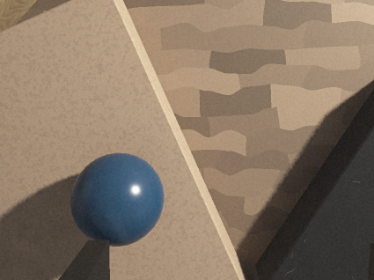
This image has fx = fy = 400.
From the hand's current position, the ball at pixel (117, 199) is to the left.
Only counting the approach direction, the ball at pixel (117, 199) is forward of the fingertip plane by 60 mm.
